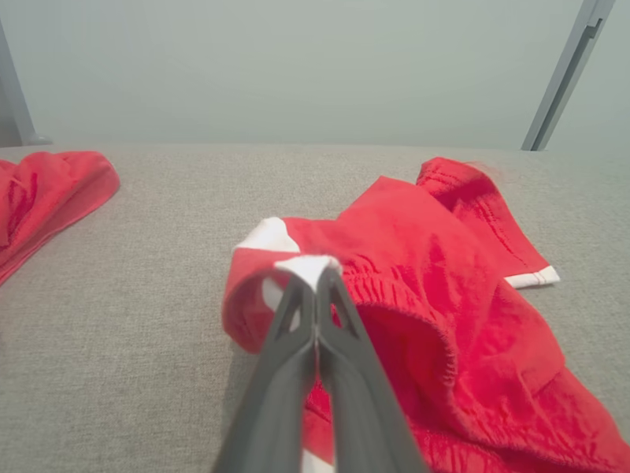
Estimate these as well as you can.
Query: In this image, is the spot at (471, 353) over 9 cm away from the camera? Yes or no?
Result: Yes
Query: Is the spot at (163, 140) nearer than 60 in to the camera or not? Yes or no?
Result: Yes
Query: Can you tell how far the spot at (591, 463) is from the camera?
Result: 15.5 cm from the camera.
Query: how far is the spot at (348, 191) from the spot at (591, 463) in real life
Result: Looks like 24.3 cm.
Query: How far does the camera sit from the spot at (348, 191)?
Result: Somewhere near 34.1 cm.
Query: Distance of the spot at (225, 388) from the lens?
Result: 19.1 cm.
